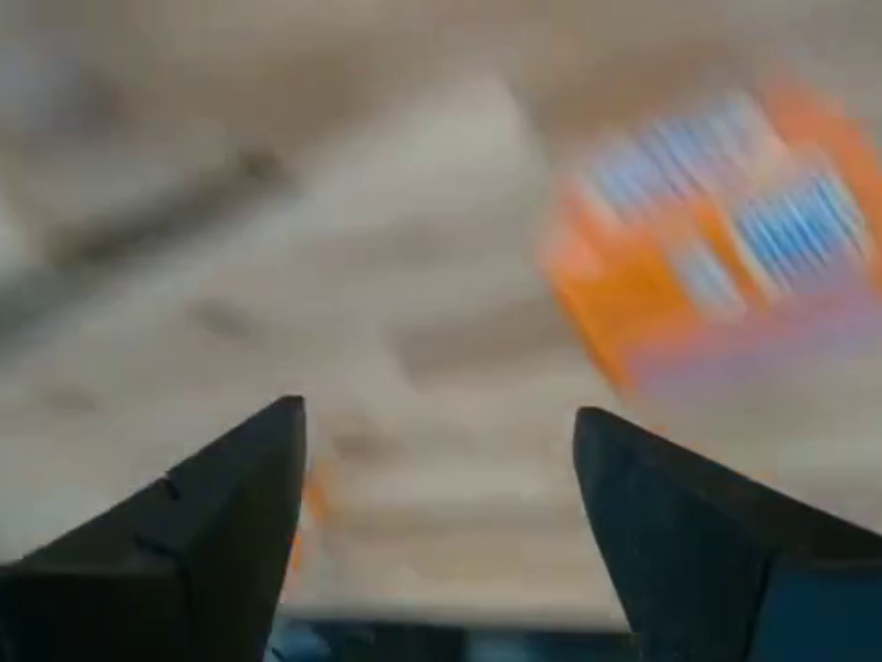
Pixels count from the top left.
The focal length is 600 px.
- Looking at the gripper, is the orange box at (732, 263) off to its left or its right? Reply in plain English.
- For the orange box at (732, 263), it's right.
